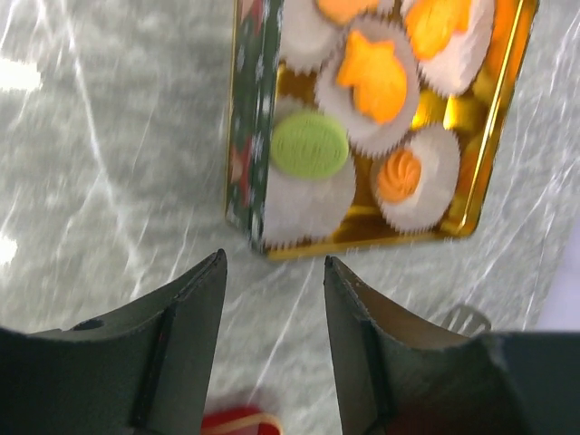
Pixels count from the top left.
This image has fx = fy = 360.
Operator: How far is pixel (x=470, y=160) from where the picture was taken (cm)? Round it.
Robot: around 25 cm
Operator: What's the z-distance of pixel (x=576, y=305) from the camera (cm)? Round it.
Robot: around 49 cm
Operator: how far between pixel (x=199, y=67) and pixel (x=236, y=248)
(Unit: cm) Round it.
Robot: around 11 cm
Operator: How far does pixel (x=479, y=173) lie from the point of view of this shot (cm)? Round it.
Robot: around 24 cm
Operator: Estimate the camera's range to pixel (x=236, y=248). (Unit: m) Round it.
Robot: around 0.23 m
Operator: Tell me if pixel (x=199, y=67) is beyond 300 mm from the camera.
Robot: no
